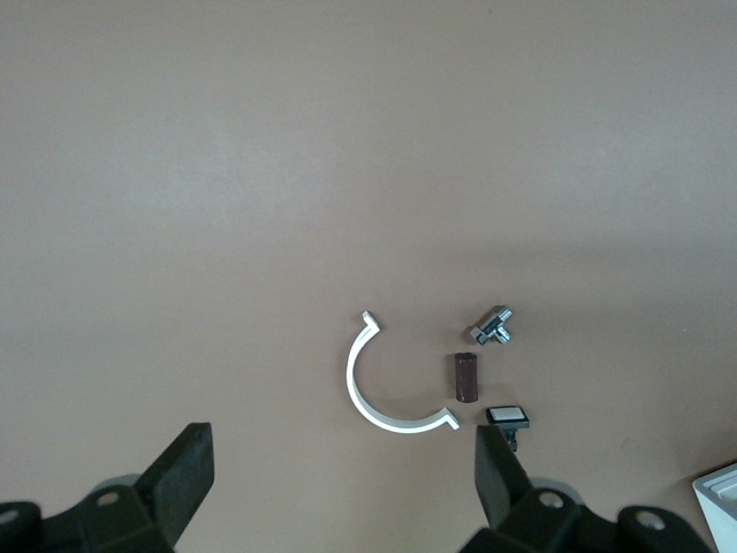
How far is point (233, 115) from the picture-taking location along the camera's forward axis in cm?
56.0

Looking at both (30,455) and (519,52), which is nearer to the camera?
(519,52)

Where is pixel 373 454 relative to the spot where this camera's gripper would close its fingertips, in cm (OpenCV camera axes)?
(1.2, 18.2, 46.5)

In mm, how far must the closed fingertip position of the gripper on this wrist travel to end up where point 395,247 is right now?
436

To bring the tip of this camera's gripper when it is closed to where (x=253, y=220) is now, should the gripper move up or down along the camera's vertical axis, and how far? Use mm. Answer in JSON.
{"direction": "up", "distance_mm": 141}

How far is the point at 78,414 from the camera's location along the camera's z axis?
0.622 m

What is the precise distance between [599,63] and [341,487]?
25.96 inches

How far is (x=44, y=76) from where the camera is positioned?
0.554 meters

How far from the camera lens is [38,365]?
61.1cm

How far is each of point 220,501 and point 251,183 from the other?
1.491 feet

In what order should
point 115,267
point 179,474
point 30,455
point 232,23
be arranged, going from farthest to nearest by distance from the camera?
point 30,455 > point 115,267 > point 232,23 > point 179,474

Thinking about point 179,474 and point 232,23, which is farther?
point 232,23

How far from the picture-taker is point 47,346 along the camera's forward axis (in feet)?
1.992

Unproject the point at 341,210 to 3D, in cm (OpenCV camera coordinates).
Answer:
(-4.0, -9.2, 57.7)

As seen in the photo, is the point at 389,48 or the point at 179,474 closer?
the point at 179,474

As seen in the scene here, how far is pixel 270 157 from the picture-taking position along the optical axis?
22.35 inches

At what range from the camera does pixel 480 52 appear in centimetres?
54.7

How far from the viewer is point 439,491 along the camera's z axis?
638mm

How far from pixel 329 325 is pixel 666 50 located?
1.791ft

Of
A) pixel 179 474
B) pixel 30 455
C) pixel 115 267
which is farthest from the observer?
pixel 30 455

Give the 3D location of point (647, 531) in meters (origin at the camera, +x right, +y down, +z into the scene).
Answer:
(0.057, 0.052, 0.092)

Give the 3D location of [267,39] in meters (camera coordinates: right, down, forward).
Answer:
(-0.129, -0.298, 0.546)

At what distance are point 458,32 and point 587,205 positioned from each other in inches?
10.70

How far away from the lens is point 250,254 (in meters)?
0.587

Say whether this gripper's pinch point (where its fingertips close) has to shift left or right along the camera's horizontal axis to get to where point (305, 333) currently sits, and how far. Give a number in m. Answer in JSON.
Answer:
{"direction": "left", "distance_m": 0.079}

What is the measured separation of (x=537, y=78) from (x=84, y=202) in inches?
23.61

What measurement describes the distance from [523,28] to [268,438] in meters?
0.632
